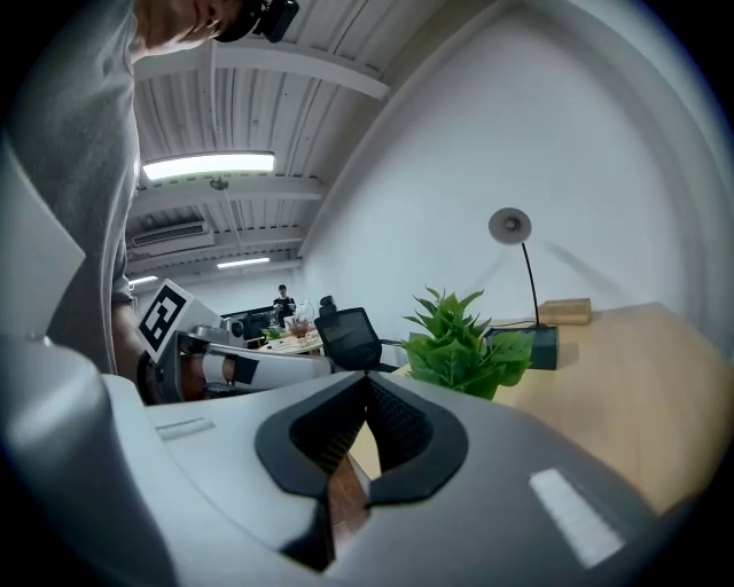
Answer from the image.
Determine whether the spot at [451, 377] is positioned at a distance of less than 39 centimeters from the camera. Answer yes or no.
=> yes
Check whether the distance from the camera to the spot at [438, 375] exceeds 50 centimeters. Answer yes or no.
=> no
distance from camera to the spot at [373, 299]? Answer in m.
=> 1.903 meters
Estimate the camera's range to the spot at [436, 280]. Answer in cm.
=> 116.3 centimeters
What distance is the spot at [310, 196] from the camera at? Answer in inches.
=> 91.5 inches
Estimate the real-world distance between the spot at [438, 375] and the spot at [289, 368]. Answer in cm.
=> 19.8 centimeters
